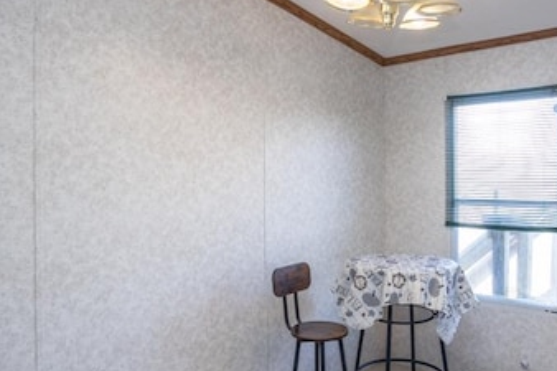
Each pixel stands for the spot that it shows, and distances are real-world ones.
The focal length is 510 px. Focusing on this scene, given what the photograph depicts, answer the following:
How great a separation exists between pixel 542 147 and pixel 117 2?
8.89 ft

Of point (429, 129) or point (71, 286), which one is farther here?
point (429, 129)

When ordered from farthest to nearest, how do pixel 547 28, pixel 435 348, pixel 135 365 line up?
pixel 435 348, pixel 547 28, pixel 135 365

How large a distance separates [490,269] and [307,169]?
1.54 metres

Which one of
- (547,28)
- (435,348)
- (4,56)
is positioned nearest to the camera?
(4,56)

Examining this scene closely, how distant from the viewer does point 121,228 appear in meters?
2.56

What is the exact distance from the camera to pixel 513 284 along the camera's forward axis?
3.46 metres

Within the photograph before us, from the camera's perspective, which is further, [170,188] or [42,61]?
[170,188]

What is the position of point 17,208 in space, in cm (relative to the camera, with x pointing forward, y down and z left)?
(225, 9, 105)

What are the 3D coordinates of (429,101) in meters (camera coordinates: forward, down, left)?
(3.83, -0.65, -1.18)

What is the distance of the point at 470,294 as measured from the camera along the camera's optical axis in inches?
116

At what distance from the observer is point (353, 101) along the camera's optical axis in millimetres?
3852

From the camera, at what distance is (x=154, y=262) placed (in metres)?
2.69

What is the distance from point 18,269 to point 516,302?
2972mm

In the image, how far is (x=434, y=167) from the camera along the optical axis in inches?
150

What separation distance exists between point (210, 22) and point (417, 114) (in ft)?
5.94

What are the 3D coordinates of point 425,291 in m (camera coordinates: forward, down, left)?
(2.79, 0.59, -0.84)

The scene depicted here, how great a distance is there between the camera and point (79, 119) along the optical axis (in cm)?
243

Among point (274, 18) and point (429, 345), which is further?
point (429, 345)

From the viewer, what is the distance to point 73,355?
2415mm

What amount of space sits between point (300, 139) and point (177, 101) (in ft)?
3.20

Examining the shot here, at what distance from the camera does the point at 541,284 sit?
332 centimetres

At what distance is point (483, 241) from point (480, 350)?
78 centimetres
